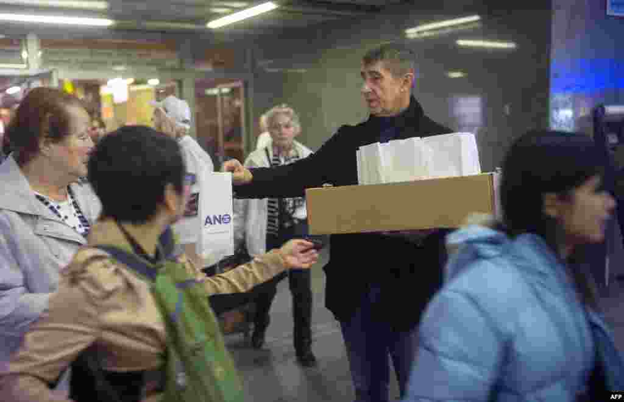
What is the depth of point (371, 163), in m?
2.737
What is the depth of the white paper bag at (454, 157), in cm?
262.3
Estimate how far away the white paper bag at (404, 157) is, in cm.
267.8
